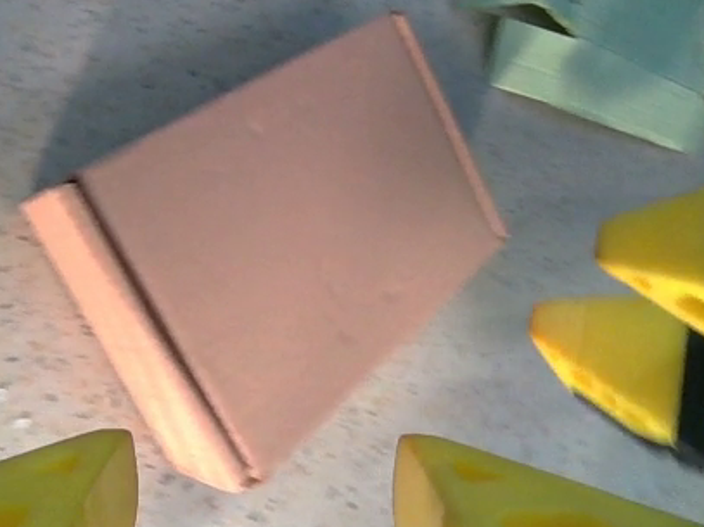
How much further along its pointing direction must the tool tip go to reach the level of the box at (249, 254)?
4.2 inches
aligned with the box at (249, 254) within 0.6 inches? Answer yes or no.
no
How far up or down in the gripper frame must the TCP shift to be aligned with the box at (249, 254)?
1.0 inches down
